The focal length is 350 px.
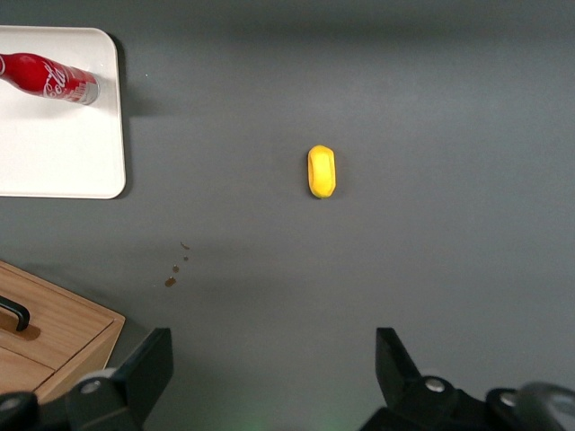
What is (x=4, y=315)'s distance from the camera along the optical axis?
50.0cm

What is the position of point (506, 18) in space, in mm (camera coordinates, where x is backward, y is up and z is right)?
(-534, 308, 334)

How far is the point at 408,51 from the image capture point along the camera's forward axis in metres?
0.543

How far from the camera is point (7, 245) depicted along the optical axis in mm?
606

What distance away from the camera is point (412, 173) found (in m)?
0.579

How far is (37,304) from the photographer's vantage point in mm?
556

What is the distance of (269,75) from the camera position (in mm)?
550

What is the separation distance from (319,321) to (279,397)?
6.88 inches

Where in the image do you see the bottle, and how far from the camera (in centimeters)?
(45, 78), 44.7 centimeters

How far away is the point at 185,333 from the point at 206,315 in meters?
0.054

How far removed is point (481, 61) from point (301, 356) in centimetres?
59.2

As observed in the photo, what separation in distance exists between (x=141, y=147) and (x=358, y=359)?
540 millimetres

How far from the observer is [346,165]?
577 millimetres

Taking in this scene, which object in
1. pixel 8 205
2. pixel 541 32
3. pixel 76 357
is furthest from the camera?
pixel 8 205

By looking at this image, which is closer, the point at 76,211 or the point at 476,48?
the point at 476,48

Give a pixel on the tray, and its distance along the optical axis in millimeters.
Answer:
(63, 153), 573 millimeters

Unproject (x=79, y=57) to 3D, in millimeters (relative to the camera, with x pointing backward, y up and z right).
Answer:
(-545, 252, -337)

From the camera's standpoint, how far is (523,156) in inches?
22.59

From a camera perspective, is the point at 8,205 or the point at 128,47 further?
the point at 8,205
